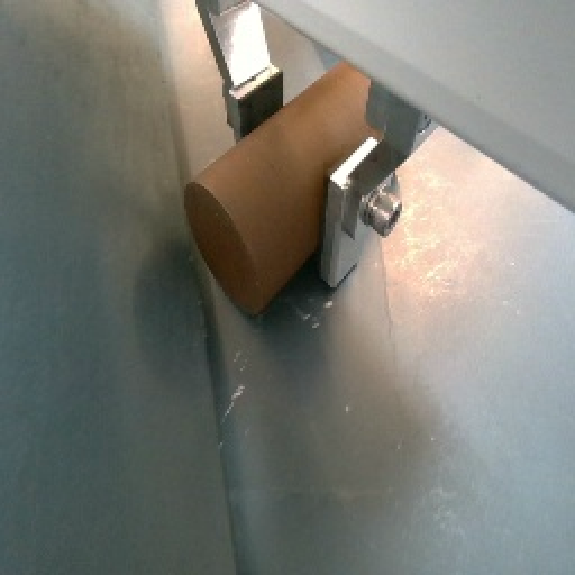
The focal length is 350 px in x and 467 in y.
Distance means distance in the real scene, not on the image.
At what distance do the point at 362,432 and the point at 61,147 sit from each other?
0.388ft

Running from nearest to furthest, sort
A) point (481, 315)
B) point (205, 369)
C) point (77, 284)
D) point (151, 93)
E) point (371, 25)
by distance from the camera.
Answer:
point (371, 25)
point (77, 284)
point (205, 369)
point (481, 315)
point (151, 93)

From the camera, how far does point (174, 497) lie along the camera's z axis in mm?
87

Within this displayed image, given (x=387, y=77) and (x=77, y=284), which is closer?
(x=387, y=77)

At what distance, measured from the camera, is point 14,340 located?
0.075m

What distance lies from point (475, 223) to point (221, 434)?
0.129 m

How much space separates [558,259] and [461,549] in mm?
106

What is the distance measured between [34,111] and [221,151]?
8.1 centimetres

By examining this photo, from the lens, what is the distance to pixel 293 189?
0.409 ft

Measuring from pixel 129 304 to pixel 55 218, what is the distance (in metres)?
0.026

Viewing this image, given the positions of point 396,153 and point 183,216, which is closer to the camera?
point 396,153

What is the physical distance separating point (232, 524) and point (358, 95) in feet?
0.420

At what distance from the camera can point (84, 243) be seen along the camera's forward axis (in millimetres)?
99

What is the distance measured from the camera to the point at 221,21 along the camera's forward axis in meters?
0.131

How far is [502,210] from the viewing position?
0.162 m

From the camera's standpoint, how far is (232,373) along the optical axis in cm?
12.4

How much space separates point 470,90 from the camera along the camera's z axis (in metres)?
0.061

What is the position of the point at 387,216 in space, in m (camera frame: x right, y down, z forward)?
(0.035, -0.017, 0.115)

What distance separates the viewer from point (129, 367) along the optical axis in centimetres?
9.3

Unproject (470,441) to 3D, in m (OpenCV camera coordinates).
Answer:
(0.063, 0.039, 0.116)

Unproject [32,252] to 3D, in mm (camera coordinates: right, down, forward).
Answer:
(-62, -6, 86)

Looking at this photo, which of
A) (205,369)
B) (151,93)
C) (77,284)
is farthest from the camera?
(151,93)

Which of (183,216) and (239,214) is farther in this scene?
(183,216)
